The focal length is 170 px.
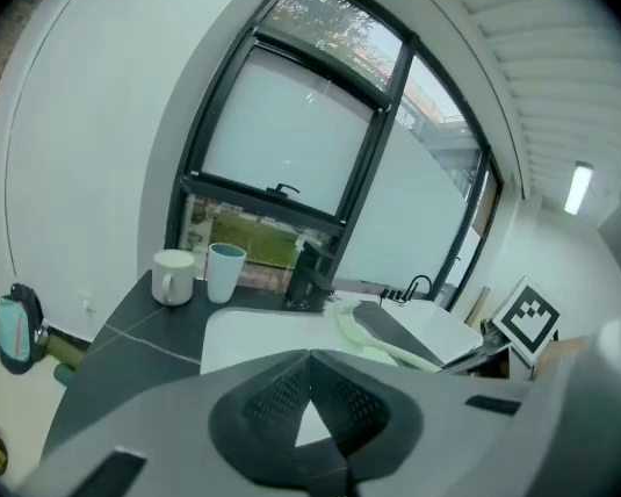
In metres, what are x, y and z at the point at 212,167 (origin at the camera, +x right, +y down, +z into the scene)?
(-0.513, -0.433, 0.823)

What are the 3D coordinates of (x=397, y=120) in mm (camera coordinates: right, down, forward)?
(681, -1026, 1144)

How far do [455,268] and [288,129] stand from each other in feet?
9.38

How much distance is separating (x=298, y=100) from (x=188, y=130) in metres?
0.62

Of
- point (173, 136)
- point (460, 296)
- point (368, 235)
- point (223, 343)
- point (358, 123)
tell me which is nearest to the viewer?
point (223, 343)

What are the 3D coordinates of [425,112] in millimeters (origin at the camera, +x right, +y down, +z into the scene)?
(1028, -1252, 1203)

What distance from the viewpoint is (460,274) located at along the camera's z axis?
7.796 feet

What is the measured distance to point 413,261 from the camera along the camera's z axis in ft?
5.83

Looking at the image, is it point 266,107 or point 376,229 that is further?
point 376,229

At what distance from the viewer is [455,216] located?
1875mm

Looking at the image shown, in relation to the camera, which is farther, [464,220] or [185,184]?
[464,220]

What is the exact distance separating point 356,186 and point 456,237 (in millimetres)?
1924

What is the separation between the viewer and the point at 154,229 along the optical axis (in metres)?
0.64

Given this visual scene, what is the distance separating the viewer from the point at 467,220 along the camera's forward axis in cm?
192.9

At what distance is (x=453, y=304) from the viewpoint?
8.045 feet

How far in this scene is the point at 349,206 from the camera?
3.907 ft

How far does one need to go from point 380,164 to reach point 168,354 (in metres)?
1.50

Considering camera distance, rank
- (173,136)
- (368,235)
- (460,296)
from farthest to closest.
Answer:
1. (460,296)
2. (368,235)
3. (173,136)

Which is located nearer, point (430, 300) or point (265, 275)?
point (265, 275)

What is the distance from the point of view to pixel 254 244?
3.449ft

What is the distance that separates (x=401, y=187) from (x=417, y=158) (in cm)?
33.5

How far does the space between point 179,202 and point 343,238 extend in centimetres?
102.1

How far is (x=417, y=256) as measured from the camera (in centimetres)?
176.7
